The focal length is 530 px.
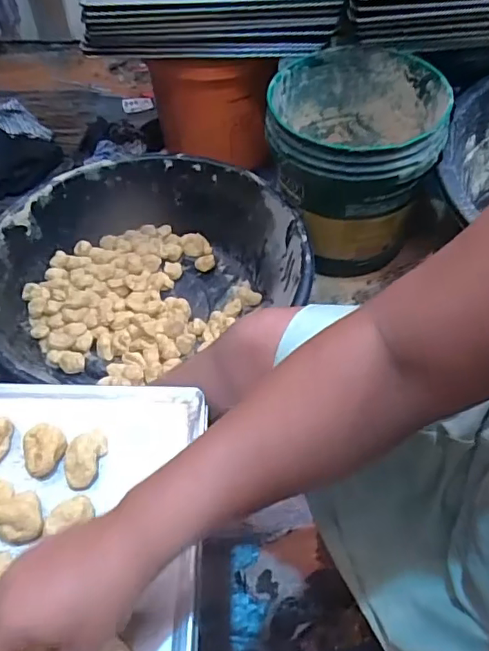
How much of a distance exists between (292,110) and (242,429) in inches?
30.02

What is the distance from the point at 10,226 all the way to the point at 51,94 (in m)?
0.649

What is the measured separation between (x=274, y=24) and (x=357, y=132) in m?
0.269

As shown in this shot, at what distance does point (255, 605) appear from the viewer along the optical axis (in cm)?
70.2

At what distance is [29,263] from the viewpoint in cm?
97.6

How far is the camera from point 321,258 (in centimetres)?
99.0

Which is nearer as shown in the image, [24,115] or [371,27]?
[371,27]

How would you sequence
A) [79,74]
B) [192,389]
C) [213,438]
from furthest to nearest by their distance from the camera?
[79,74], [192,389], [213,438]

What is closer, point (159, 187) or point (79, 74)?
point (159, 187)

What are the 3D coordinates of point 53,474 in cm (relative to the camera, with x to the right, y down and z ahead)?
(-16.4, 12.6, 45.9)

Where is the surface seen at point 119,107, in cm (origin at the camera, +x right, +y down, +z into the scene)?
(-34.2, -59.7, 141.2)

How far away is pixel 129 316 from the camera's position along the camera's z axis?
0.930 metres

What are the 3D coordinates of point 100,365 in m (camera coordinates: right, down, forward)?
(-0.248, 0.068, 0.912)

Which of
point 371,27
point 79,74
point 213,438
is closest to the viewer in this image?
point 213,438

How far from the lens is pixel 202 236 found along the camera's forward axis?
3.512ft

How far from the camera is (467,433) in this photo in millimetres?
428

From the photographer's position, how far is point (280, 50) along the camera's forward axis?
3.005 ft

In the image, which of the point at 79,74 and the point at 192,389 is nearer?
the point at 192,389

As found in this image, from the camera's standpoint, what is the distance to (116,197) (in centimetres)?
103.5

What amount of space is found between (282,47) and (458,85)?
0.336 m

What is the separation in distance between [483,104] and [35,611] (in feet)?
3.294

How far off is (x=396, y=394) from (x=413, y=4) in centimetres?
75.0

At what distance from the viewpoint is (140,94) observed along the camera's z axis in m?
1.440
